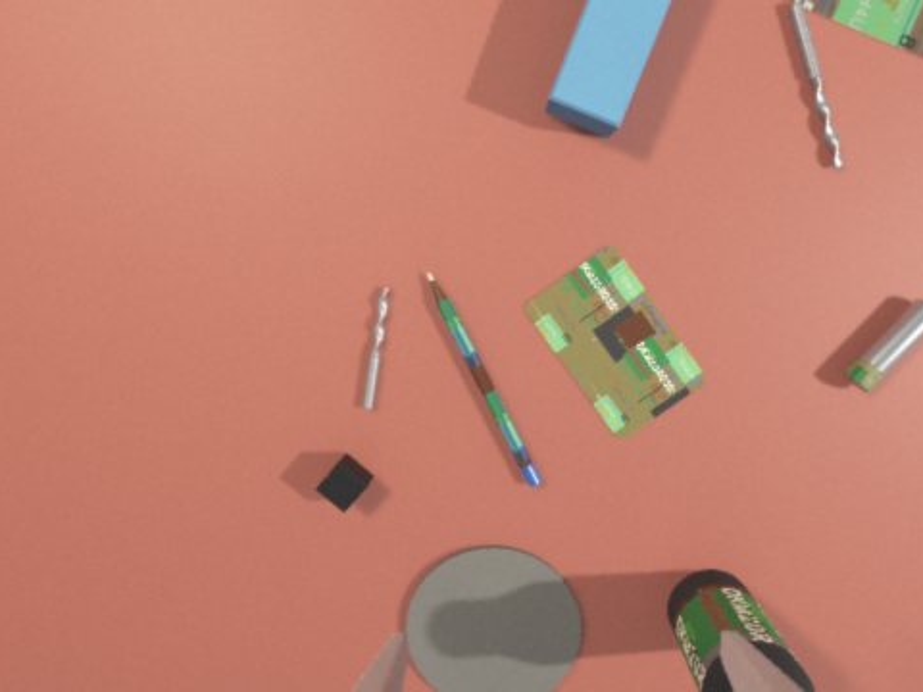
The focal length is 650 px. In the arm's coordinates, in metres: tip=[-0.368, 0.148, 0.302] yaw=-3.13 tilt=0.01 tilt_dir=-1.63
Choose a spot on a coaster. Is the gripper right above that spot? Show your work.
Coaster: pixel (493, 623)
Where the gripper would land: (526, 388)
Error right in the picture: about -0.017 m
Error up in the picture: about -0.128 m
Picture right, in the arm's axes = (cos(yaw), sin(yaw)) = (cos(-3.13), sin(-3.13)) = (-1.000, -0.012)
Picture up, in the arm's axes = (-sin(yaw), cos(yaw)) = (0.012, -1.000)
Move = error right * picture right + error up * picture up = -0.017 * (-1.000, -0.012) + (-0.128) * (0.012, -1.000) = (0.015, 0.128) m
Target = tip + move = (-0.368, 0.148) + (0.015, 0.128) = (-0.353, 0.276) m
Distance to move = sqrt(0.015^2 + 0.128^2) = 0.129 m
Lined up (within 0.02 m)? 0.129 >= 0.02, so no
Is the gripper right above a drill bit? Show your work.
Drill bit: pixel (375, 352)
Where the gripper would land: (526, 388)
Error right in the picture: about -0.076 m
Error up in the picture: about 0.019 m
Picture right, in the arm's axes = (cos(yaw), sin(yaw)) = (cos(-3.13), sin(-3.13)) = (-1.000, -0.012)
Picture up, in the arm's axes = (-sin(yaw), cos(yaw)) = (0.012, -1.000)
Move = error right * picture right + error up * picture up = -0.076 * (-1.000, -0.012) + 0.019 * (0.012, -1.000) = (0.076, -0.018) m
Target = tip + move = (-0.368, 0.148) + (0.076, -0.018) = (-0.292, 0.130) m
Distance to move = sqrt(0.076^2 + (-0.018)^2) = 0.078 m
Lined up (within 0.02 m)? 0.078 >= 0.02, so no
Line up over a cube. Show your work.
Cube: pixel (345, 483)
Where the gripper would land: (526, 388)
Error right in the picture: about -0.090 m
Error up in the picture: about -0.043 m
Picture right, in the arm's axes = (cos(yaw), sin(yaw)) = (cos(-3.13), sin(-3.13)) = (-1.000, -0.012)
Picture up, in the arm's axes = (-sin(yaw), cos(yaw)) = (0.012, -1.000)
Move = error right * picture right + error up * picture up = -0.090 * (-1.000, -0.012) + (-0.043) * (0.012, -1.000) = (0.089, 0.044) m
Target = tip + move = (-0.368, 0.148) + (0.089, 0.044) = (-0.279, 0.192) m
Distance to move = sqrt(0.089^2 + 0.044^2) = 0.099 m
Lined up before the move (within 0.02 m)? 0.099 >= 0.02, so no
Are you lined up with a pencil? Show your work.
Pencil: pixel (485, 385)
Where the gripper would land: (526, 388)
Error right in the picture: about -0.021 m
Error up in the picture: about 0.003 m
Picture right, in the arm's axes = (cos(yaw), sin(yaw)) = (cos(-3.13), sin(-3.13)) = (-1.000, -0.012)
Picture up, in the arm's axes = (-sin(yaw), cos(yaw)) = (0.012, -1.000)
Move = error right * picture right + error up * picture up = -0.021 * (-1.000, -0.012) + 0.003 * (0.012, -1.000) = (0.021, -0.003) m
Target = tip + move = (-0.368, 0.148) + (0.021, -0.003) = (-0.347, 0.145) m
Distance to move = sqrt(0.021^2 + (-0.003)^2) = 0.021 m
Lined up (within 0.02 m)? 0.021 >= 0.02, so no
